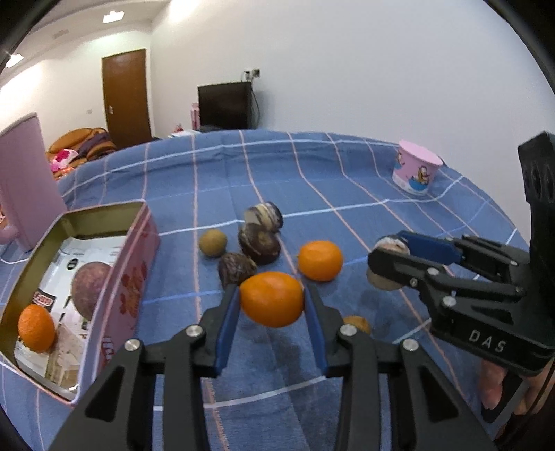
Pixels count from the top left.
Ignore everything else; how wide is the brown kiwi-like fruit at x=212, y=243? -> roughly 2.8 cm
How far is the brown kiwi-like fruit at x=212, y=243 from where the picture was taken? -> Estimated at 19.2 cm.
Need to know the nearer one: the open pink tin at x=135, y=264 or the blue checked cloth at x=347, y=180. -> The closer one is the open pink tin.
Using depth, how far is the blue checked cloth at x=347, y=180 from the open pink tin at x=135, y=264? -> Around 34.8 cm, point to point.
